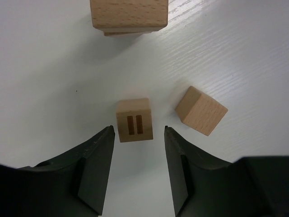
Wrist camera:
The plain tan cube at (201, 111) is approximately 4.0 centimeters in width.
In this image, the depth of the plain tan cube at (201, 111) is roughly 15.0 centimeters.
